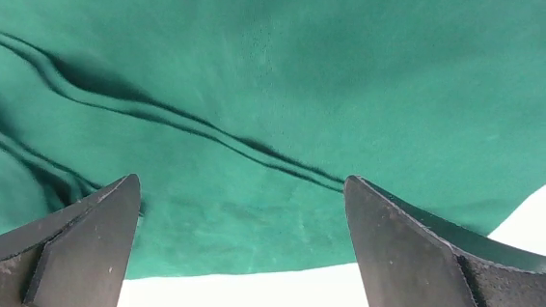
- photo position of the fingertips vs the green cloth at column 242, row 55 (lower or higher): lower
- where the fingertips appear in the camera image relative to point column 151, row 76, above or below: below
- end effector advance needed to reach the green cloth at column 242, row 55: 6.5 cm
